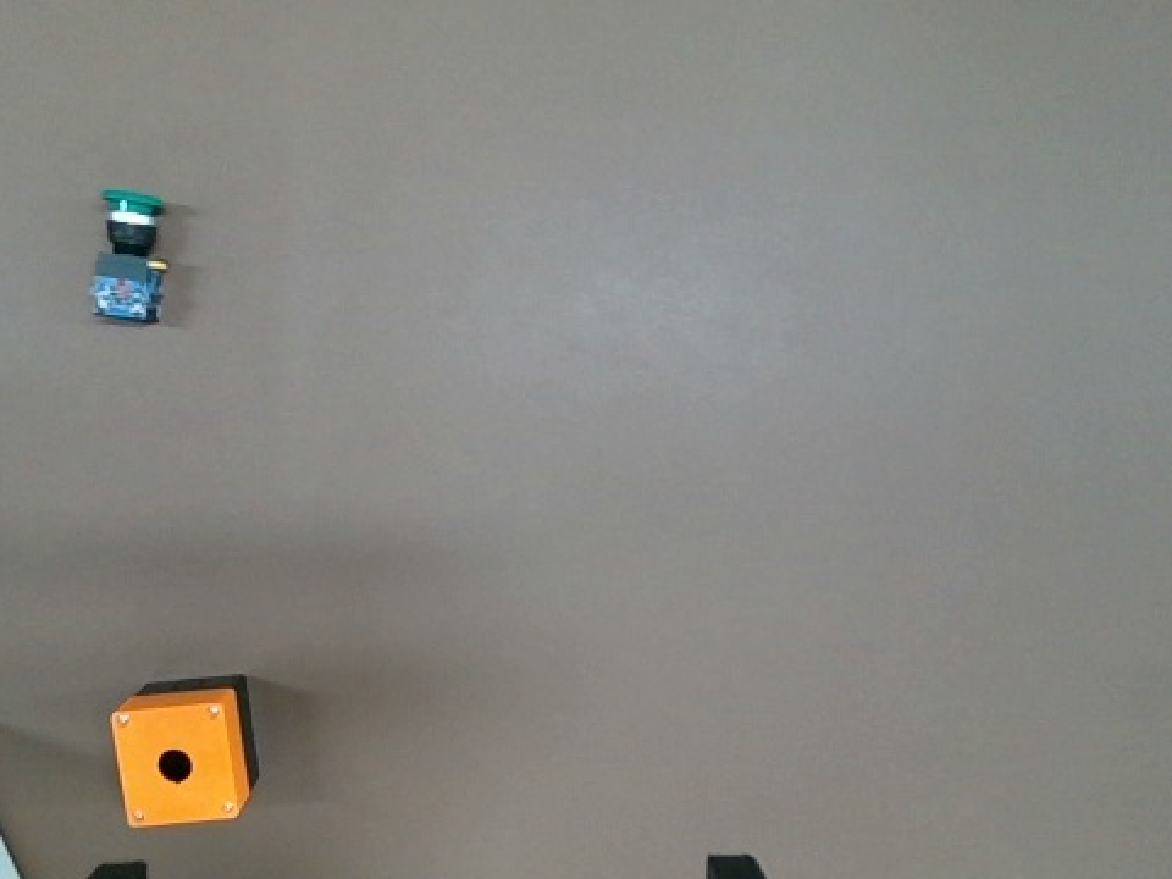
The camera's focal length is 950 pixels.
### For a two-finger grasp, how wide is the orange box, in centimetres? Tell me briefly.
Close to 8.6cm.

